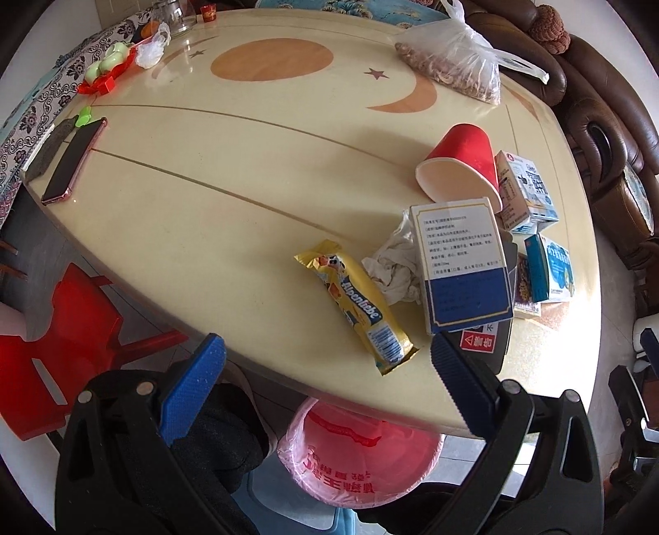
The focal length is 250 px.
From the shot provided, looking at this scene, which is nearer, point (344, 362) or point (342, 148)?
point (344, 362)

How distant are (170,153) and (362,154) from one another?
213 mm

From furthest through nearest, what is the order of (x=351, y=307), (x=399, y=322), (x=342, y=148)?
(x=342, y=148), (x=399, y=322), (x=351, y=307)

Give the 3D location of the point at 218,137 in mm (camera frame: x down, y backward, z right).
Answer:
(-140, -234, -122)

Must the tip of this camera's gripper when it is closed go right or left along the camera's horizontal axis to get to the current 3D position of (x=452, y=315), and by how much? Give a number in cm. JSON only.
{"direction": "right", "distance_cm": 7.5}

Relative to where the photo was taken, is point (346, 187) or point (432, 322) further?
point (346, 187)

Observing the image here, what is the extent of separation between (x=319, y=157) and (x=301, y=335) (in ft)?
0.54

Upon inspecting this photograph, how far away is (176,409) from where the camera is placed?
2.44 inches

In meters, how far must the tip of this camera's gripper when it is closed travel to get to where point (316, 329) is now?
0.05

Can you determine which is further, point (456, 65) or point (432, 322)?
point (456, 65)

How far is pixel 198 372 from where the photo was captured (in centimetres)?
8.1

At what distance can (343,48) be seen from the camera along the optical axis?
33.2 centimetres

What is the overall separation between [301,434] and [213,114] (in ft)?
1.68

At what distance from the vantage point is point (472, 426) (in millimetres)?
65

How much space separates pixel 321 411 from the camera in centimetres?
54.6

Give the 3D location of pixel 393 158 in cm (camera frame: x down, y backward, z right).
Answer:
(-11.0, -24.0, 6.6)

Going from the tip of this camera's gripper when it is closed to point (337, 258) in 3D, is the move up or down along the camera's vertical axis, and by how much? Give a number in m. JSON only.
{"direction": "up", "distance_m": 0.039}

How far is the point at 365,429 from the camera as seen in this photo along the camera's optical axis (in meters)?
0.52

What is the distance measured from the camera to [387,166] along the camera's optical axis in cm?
23.5

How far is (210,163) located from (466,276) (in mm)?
247

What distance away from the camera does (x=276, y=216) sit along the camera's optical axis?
8.16 inches

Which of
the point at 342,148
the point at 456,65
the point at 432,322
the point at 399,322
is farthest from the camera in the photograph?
the point at 456,65

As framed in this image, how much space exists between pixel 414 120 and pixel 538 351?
304mm

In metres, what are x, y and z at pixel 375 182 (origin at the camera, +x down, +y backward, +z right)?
(-0.077, -0.227, 0.043)

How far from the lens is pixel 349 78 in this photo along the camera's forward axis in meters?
0.29

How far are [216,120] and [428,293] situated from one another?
0.29 m

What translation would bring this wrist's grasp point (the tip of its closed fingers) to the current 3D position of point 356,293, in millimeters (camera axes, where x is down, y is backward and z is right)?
(-16, -32, 17)
